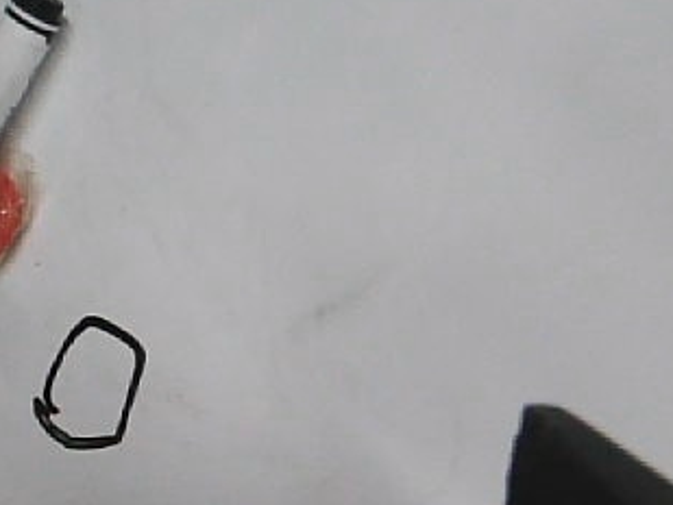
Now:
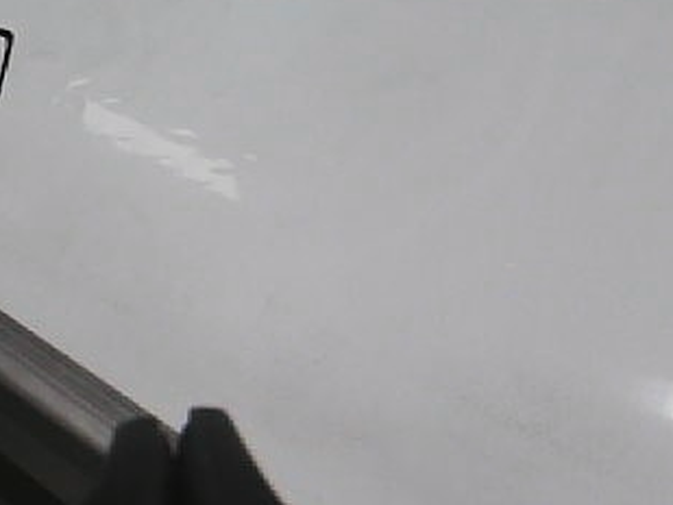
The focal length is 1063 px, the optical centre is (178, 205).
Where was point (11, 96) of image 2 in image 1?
[139, 443]
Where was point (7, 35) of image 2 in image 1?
[137, 350]
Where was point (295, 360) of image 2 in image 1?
out of view
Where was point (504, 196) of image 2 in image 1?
out of view
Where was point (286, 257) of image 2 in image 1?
out of view
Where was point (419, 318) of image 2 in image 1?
out of view
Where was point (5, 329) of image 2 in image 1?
out of view
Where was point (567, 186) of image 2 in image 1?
out of view
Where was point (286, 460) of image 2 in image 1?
out of view
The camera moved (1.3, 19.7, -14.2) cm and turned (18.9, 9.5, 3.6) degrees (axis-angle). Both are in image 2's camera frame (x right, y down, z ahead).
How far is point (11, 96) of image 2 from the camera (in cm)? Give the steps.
Same point in image 1: (139, 443)
Lens distortion: small
With the camera's turn undone = (139, 443) rotated by (-18.9, -9.5, -3.6) degrees = (-31, 876)
Disparity in y = 876 - 96 = 780 px
Pixels from centre = 876 - 205 = 671 px
Depth = (focal length × move down - pixels from centre × move ahead) / disparity = (1063 × 19.7 - 671 × (-14.2)) / 780 = (20941.1 - (-9528.2)) / 780 = 30469.3 / 780 = 39.1 cm
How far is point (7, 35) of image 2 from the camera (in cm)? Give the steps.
Same point in image 1: (137, 350)
Lens distortion: small
With the camera's turn undone = (137, 350) rotated by (-18.9, -9.5, -3.6) degrees = (-36, 756)
Disparity in y = 756 - 35 = 721 px
Pixels from centre = 756 - 205 = 551 px
Depth = (focal length × move down - pixels from centre × move ahead) / disparity = (1063 × 19.7 - 551 × (-14.2)) / 721 = (20941.1 - (-7824.2)) / 721 = 28765.3 / 721 = 39.9 cm
